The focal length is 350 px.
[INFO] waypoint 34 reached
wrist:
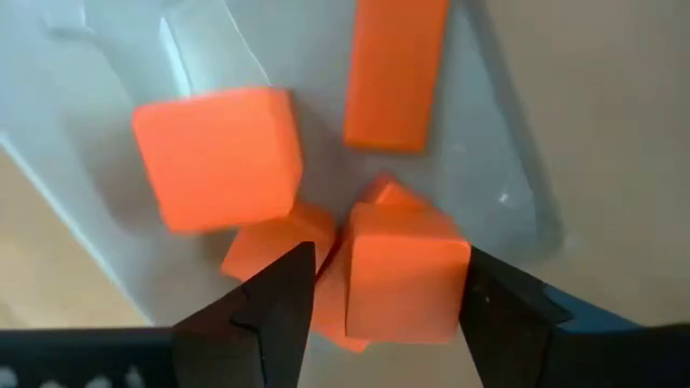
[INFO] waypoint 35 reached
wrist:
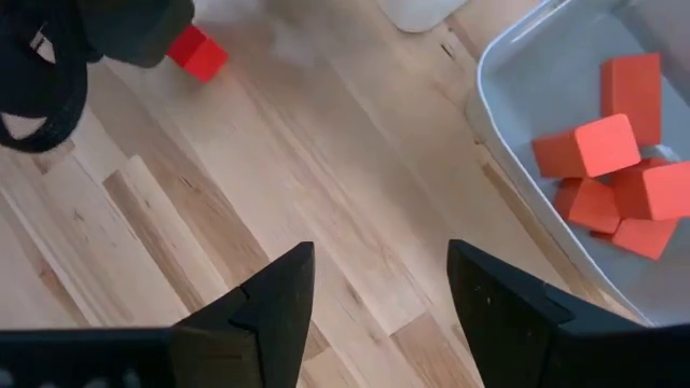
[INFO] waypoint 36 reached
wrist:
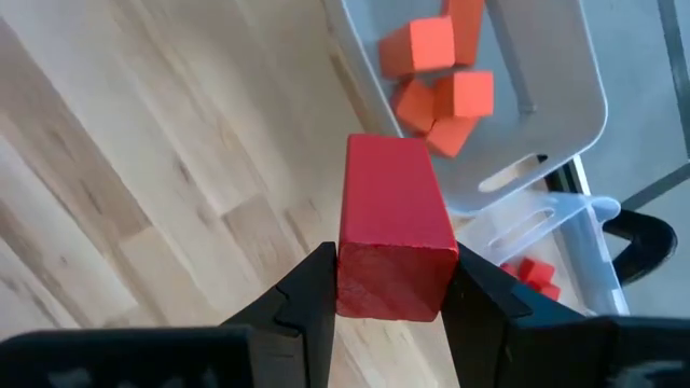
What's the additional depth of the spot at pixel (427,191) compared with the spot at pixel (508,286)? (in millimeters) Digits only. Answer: 29
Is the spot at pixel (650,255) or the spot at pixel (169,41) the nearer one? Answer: spot at pixel (169,41)
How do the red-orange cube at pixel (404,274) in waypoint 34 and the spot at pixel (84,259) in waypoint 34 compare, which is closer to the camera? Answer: red-orange cube at pixel (404,274) in waypoint 34
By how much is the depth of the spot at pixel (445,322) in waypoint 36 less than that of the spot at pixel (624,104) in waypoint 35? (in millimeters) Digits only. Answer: 145
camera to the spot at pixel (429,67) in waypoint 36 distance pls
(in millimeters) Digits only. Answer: 225
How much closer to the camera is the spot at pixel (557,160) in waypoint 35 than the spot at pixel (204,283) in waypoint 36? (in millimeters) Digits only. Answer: 56
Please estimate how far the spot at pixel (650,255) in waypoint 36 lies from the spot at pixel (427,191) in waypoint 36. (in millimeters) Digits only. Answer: 359
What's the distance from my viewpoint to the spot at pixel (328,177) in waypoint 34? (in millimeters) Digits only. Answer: 143
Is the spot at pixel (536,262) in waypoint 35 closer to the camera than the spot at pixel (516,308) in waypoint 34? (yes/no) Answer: no
